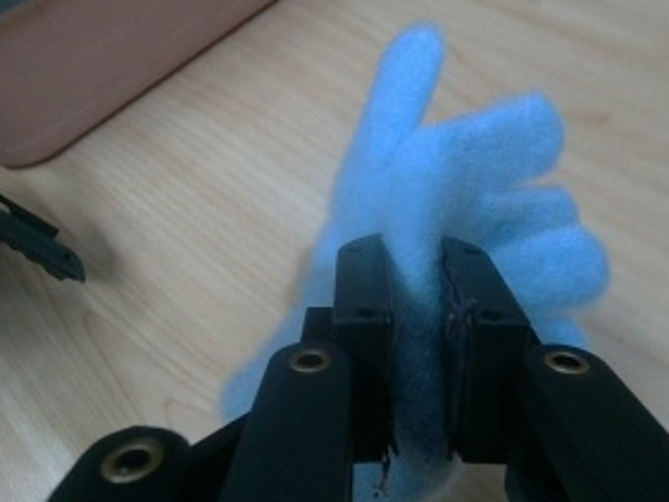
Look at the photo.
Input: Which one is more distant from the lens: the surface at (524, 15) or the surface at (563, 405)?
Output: surface at (524, 15)
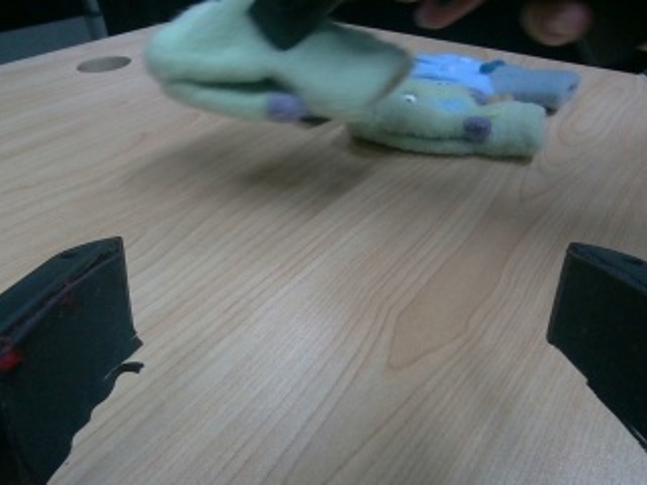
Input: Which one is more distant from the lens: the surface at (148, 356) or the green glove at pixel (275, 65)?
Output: green glove at pixel (275, 65)
